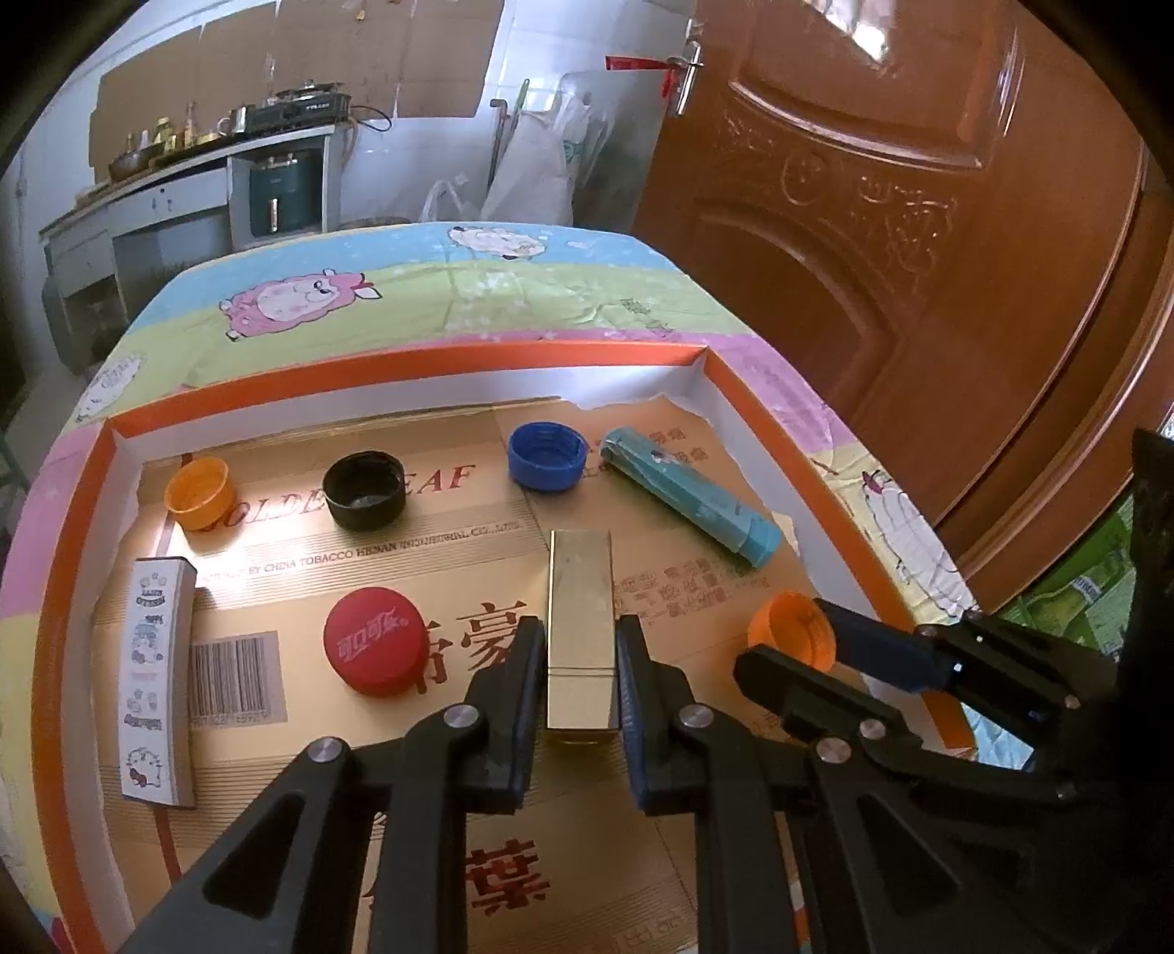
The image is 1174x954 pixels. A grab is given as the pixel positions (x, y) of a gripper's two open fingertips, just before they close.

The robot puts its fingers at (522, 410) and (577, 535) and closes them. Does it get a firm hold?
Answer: Yes

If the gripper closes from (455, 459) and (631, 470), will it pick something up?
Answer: No

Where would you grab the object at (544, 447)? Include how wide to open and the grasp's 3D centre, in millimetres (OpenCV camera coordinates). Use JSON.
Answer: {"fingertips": [[481, 445], [610, 483]], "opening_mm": 53, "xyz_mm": [-15, -19, 174]}

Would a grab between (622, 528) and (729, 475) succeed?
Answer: Yes

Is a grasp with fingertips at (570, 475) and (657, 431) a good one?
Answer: No

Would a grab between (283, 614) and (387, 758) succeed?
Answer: No

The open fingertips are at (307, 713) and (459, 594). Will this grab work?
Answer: Yes

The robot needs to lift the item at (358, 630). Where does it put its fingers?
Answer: [[302, 683], [457, 611]]

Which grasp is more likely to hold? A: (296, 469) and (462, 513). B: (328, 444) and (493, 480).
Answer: A

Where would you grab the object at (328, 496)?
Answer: [[299, 514], [434, 478]]

